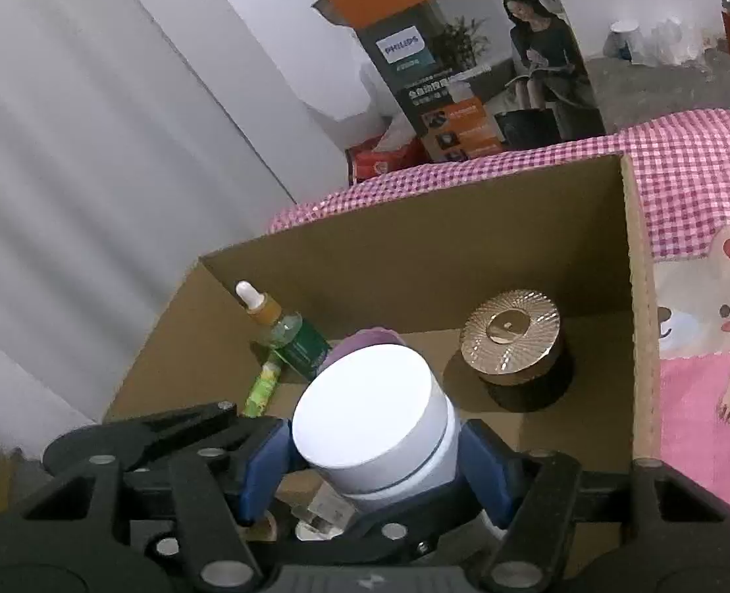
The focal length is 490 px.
Depth-wise, the point at column 308, row 20 or the point at column 680, row 135: which comes first?
point at column 680, row 135
Give me the difference in range between the point at column 385, row 134 and the point at column 70, row 373, the first being farther. Give it in centimeters. No need to be exact.
35
Looking at this photo, what's the depth of the point at column 466, row 28? Give it in centimeters. No need to be exact.
89
